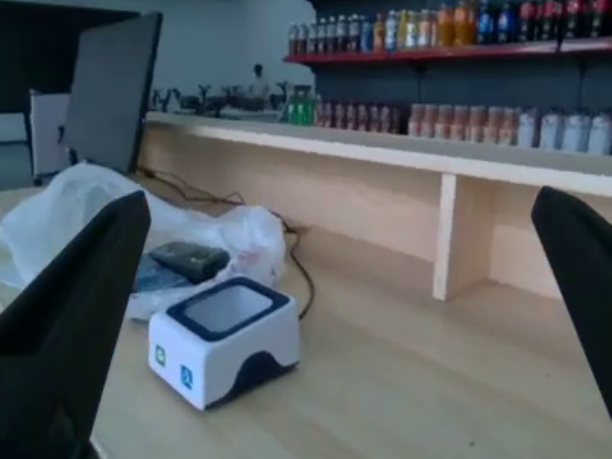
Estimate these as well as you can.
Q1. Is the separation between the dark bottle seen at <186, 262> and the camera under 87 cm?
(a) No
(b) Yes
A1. b

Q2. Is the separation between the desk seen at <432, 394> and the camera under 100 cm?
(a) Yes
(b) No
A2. a

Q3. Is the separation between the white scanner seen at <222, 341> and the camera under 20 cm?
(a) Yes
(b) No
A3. b

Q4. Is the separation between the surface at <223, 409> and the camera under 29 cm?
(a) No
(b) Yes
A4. a

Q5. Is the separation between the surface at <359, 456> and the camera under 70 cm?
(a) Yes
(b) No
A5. a

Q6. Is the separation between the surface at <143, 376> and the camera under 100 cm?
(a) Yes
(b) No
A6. a

